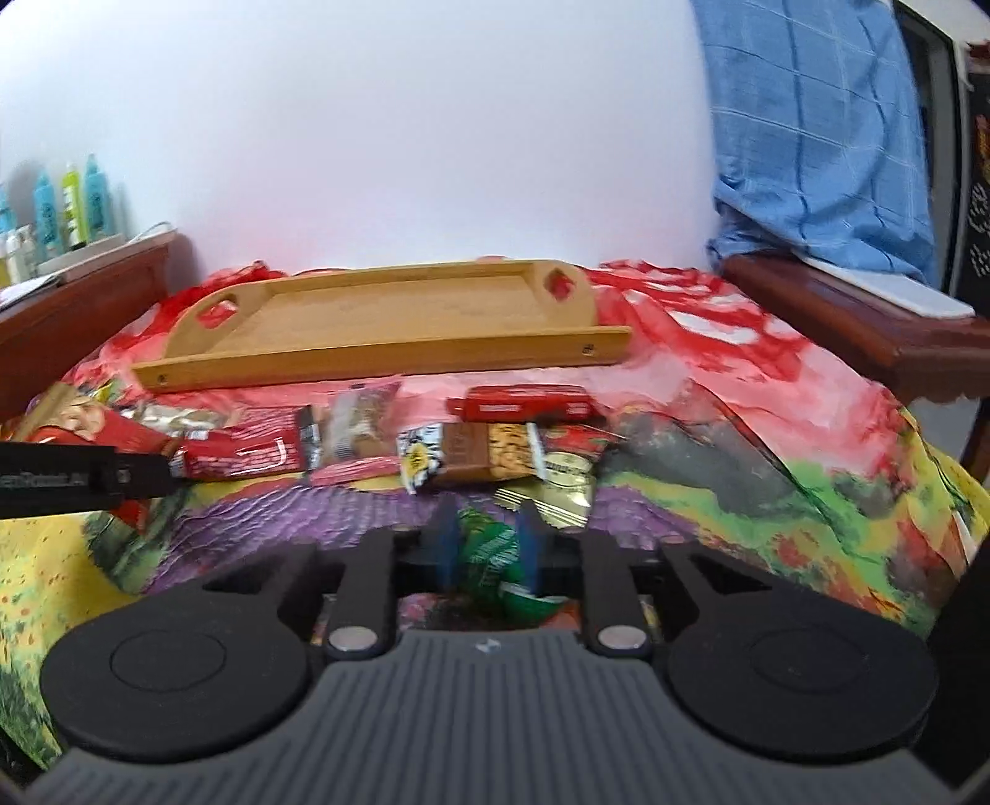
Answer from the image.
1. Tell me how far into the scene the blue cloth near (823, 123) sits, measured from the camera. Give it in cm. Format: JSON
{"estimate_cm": 51.2}
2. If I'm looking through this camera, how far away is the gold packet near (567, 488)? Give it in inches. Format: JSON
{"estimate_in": 8.0}
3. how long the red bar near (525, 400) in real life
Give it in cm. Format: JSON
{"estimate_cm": 8.5}
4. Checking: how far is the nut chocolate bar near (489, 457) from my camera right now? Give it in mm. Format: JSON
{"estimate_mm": 208}
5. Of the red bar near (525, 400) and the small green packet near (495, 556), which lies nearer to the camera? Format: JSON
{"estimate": "small green packet"}
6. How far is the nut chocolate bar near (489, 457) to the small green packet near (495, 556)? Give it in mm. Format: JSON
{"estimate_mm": 84}
